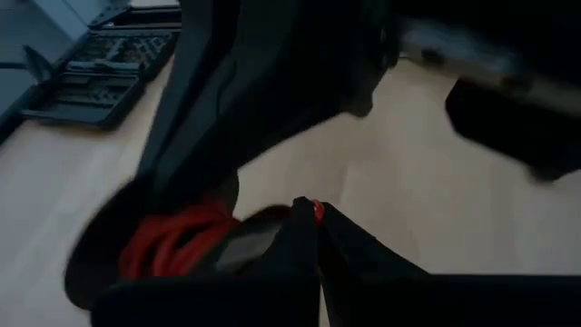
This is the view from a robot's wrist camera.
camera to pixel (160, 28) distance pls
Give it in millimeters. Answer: 465 millimeters or so.
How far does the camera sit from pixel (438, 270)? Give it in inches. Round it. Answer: Pixel (438, 270) sits about 8 inches away.
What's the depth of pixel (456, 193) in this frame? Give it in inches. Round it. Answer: It's 9 inches away.
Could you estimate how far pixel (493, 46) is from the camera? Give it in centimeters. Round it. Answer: 7 centimeters or so.
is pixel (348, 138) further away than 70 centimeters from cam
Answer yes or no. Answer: No.
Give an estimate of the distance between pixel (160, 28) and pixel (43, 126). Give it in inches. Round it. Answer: approx 9 inches
